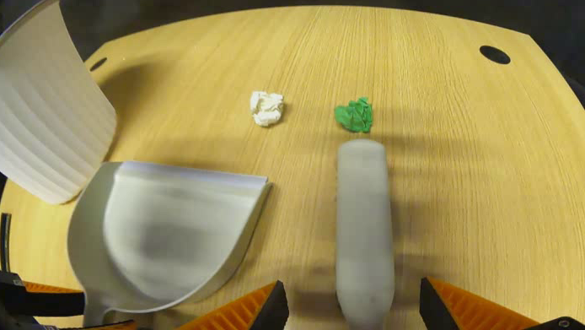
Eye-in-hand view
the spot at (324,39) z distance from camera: 34.3 cm
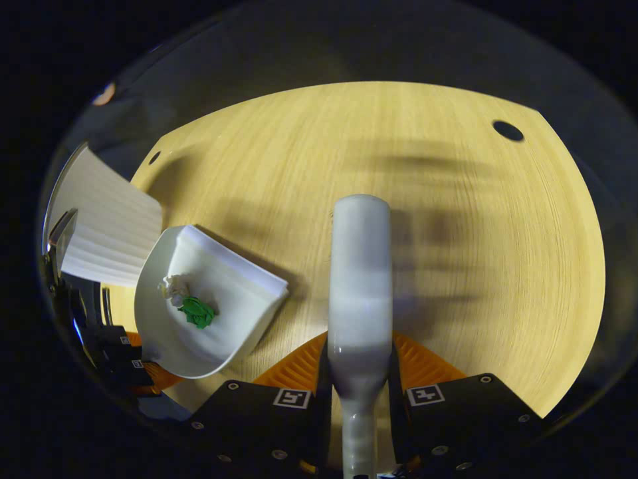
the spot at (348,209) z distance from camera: 12.5 cm
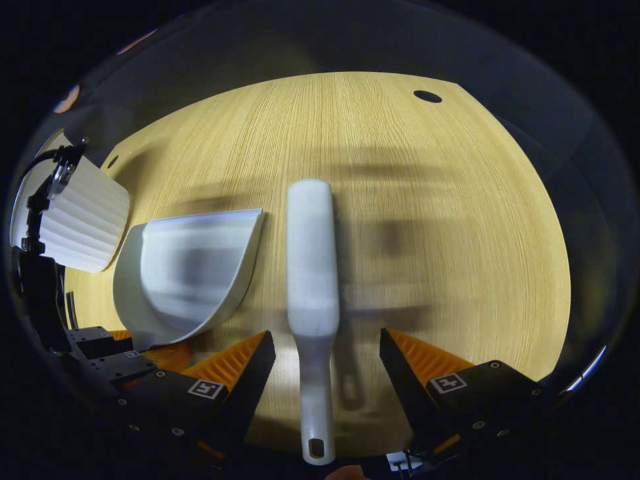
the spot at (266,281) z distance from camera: 19.1 cm
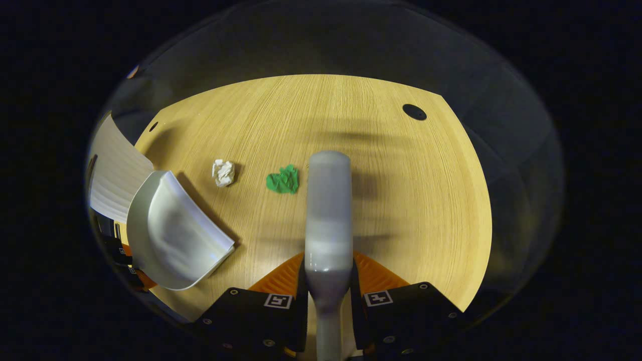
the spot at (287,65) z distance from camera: 26.5 cm
